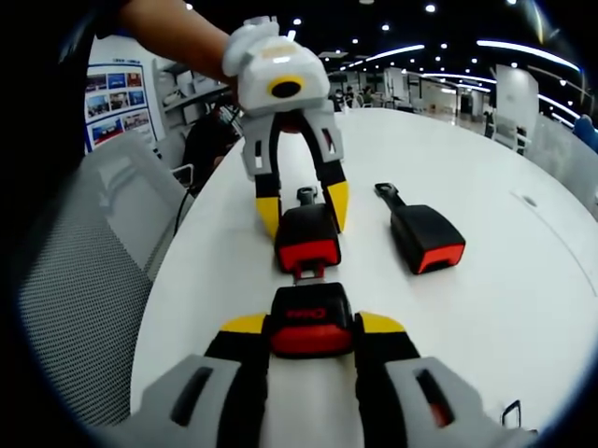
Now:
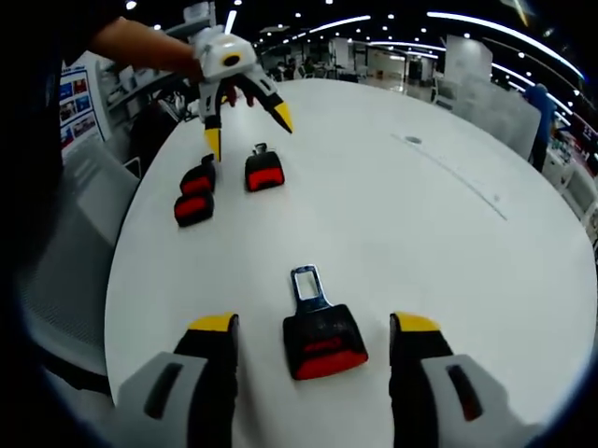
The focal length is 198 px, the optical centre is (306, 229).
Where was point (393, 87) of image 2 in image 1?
[448, 122]
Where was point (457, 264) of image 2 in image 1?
out of view
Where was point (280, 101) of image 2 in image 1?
moved
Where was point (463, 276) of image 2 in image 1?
out of view
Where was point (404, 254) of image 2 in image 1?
out of view
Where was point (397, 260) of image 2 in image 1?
out of view
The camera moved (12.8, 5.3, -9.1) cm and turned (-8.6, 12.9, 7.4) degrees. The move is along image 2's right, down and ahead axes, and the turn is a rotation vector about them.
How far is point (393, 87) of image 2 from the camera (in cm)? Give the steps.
Same point in image 1: (448, 122)
Lens distortion: too large to triangulate
Depth by eye: about 436.7 cm
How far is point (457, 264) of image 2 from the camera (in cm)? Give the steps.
Same point in image 1: out of view, so can't triangulate
Depth by eye: about 15.5 cm
